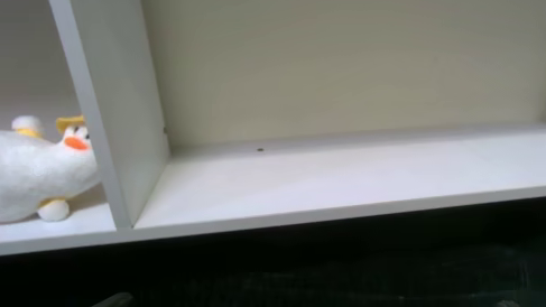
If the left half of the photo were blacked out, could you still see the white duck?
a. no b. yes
a. no
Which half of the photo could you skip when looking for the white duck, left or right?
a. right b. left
a. right
